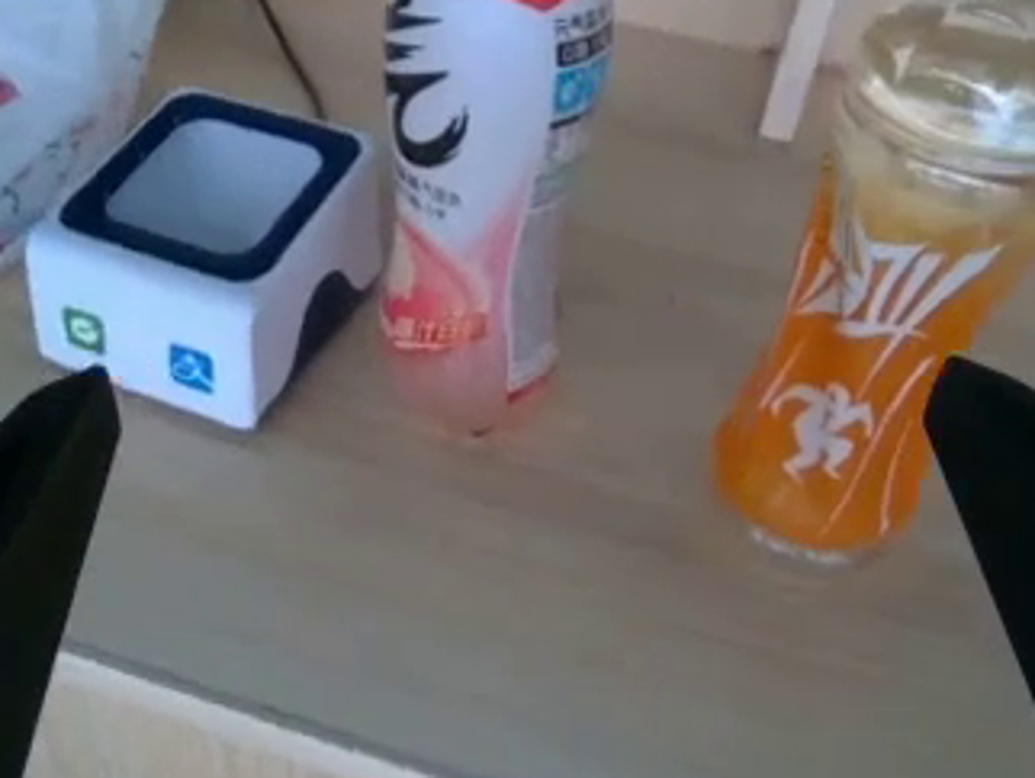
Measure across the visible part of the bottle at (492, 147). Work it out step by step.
Physical size ≈ 5.7 cm
Edge pixels: (392, 146), (581, 148)
Size in the image = √((581 − 392)² + (148 − 146)²) = 189 px
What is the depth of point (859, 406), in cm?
30.8
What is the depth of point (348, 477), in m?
0.383
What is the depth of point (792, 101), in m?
0.552
